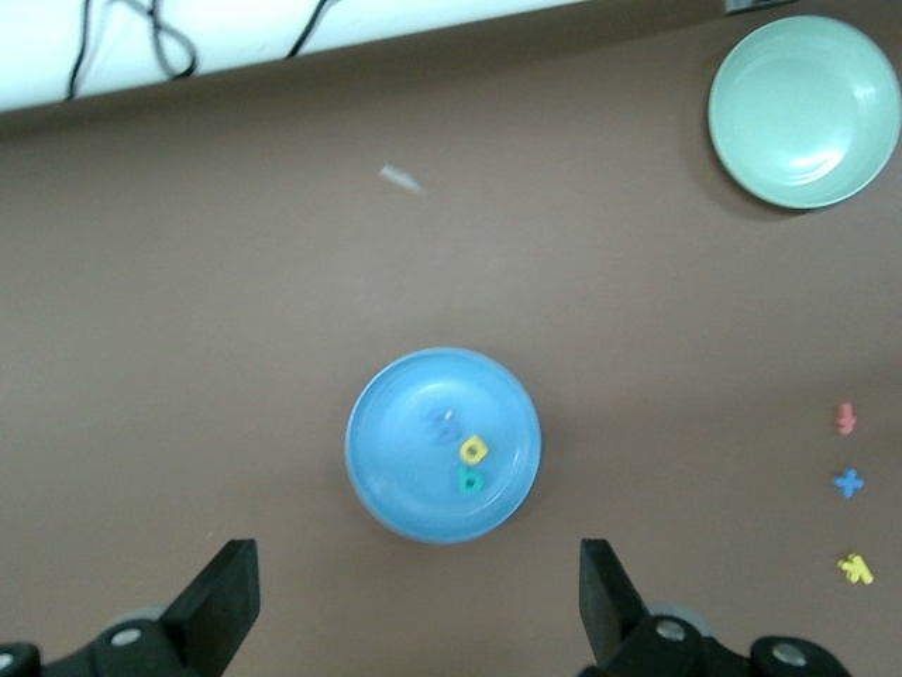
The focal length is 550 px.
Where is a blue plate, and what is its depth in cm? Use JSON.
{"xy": [437, 398], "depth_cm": 57.5}
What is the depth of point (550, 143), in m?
0.583
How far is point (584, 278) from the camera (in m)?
0.584
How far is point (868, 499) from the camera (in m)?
0.589
